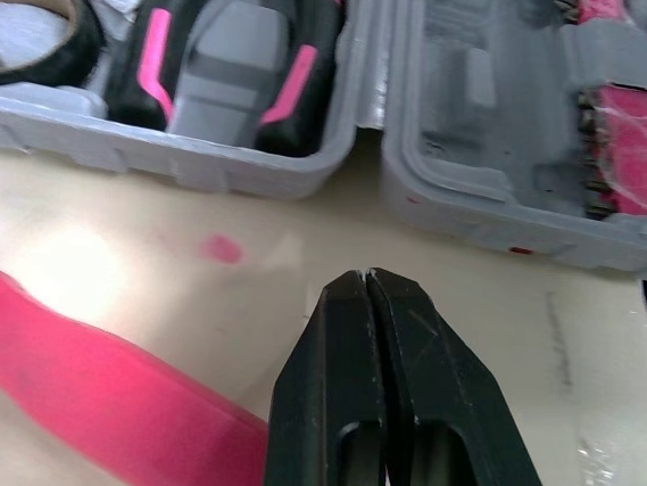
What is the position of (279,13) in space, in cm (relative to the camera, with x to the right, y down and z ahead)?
(-1.3, -6.9, 13.4)

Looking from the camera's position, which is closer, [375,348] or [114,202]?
[375,348]

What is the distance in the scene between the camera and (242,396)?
0.097m

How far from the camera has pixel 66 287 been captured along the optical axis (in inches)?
4.00

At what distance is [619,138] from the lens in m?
0.120

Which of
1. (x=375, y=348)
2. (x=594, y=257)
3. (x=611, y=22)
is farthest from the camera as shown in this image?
(x=611, y=22)

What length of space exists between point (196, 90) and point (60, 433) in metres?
0.086

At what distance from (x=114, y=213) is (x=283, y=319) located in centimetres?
5.0

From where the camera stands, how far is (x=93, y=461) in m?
0.079

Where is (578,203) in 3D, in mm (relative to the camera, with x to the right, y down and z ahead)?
(68, -11, 118)

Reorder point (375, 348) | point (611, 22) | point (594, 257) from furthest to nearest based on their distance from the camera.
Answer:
point (611, 22) > point (594, 257) > point (375, 348)

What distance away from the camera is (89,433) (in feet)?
0.258

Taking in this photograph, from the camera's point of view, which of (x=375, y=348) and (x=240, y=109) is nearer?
(x=375, y=348)

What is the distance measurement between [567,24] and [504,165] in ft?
0.193

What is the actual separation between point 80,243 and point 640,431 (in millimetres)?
144

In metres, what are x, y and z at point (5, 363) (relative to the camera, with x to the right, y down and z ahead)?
(-0.060, 0.023, 0.083)

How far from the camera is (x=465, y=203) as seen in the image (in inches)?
3.98

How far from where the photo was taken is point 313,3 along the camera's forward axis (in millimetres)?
124

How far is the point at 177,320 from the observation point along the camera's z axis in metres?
0.103

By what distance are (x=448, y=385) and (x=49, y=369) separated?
7.2 cm

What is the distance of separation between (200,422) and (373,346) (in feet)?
0.120

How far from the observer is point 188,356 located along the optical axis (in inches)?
3.93

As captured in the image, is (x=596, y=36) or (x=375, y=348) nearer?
(x=375, y=348)
